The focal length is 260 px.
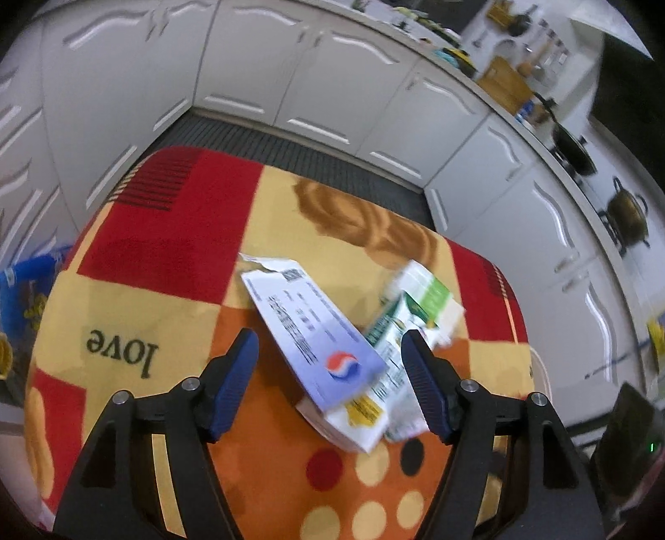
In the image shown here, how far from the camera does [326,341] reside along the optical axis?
145 mm

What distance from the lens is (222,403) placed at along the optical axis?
0.07 meters

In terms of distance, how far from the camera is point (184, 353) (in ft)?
0.48

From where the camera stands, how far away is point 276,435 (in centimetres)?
14.4

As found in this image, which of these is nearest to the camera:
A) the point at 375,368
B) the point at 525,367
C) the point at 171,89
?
the point at 375,368

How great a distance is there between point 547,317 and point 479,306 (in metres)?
0.57

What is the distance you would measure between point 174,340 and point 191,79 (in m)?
1.27

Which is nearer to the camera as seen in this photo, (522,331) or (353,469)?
(353,469)

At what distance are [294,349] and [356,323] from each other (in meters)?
0.09

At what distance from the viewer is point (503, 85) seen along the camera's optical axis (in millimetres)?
962

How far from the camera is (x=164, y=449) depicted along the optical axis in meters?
0.11

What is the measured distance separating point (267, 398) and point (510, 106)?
1759 millimetres

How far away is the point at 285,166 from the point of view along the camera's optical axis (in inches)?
43.30

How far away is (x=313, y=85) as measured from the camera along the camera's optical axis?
37.94 inches

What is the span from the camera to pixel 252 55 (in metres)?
0.81

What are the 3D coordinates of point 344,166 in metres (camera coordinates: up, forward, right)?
(0.545, 1.291, 0.066)

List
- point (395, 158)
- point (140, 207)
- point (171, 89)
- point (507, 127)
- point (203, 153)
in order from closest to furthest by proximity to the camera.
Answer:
point (140, 207) → point (203, 153) → point (171, 89) → point (507, 127) → point (395, 158)

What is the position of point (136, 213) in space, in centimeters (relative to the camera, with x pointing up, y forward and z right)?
(4.9, 17.4, -17.1)

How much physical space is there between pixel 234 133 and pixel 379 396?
1.30 m

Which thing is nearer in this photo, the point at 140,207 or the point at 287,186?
the point at 140,207

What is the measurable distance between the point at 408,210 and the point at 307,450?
1.33 m

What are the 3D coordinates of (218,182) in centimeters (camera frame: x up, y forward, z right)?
(8.7, 22.9, -11.3)
